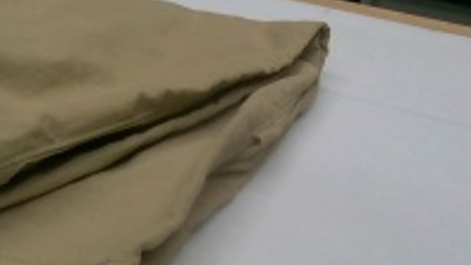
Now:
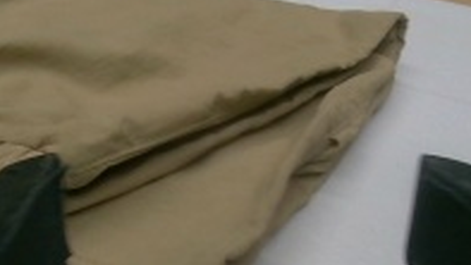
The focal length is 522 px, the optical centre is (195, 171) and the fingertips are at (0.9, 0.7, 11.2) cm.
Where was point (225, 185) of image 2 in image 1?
[147, 181]
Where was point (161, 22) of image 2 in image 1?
[93, 31]
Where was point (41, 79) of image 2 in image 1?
out of view
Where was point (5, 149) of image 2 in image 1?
out of view
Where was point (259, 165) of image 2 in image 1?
[181, 162]
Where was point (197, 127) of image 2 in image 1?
[120, 126]
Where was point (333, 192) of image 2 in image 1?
[258, 189]
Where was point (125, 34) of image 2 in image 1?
[56, 42]
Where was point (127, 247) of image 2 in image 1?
[48, 244]
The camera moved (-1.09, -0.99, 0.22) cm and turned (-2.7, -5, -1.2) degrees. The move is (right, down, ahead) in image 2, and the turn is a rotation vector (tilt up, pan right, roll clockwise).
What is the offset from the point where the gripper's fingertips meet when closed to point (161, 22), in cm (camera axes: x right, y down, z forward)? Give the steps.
Same point in image 1: (93, 31)
Lens distortion: small
Corrected for the turn = (93, 31) rotated by (2.7, 5, 1.2) degrees = (142, 5)
Disparity in x = 142 − 161 = -19 px
Pixels from centre = 142 − 195 = -53 px
Depth = (focal length × move right − pixels from centre × move ahead) ÷ disparity = (522 × (-1.09) − (-53) × 0.22) ÷ (-19) = (-568.98 − (-11.66)) ÷ (-19) = -557.32 ÷ (-19) = 29.3 cm
Right of the camera = (x − centre x) × depth ÷ focal length = (161 − 195) × 29.3 ÷ 522 = -1.9 cm
Down from the camera = (y − centre y) × depth ÷ focal length = (22 − 171) × 29.3 ÷ 522 = -8.4 cm
From the fingertips = (right, down, depth) − fingertips = (-1.9, -8.4, 29.3) − (0.9, 0.7, 11.2) = (-2.8, -9.1, 18.1) cm
Between the fingers? no
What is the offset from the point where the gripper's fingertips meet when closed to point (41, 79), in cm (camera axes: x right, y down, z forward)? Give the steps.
Same point in image 1: out of view, so can't triangulate
Estimated depth ≈ 23.9 cm
Right of the camera = (x − centre x) × depth ÷ focal length = (41 − 195) × 23.9 ÷ 522 = -7.1 cm
Down from the camera = (y − centre y) × depth ÷ focal length = (79 − 171) × 23.9 ÷ 522 = -4.2 cm
From the fingertips = (right, down, depth) − fingertips = (-7.1, -4.2, 23.9) − (0.9, 0.7, 11.2) = (-8.0, -4.9, 12.7) cm
Between the fingers? no
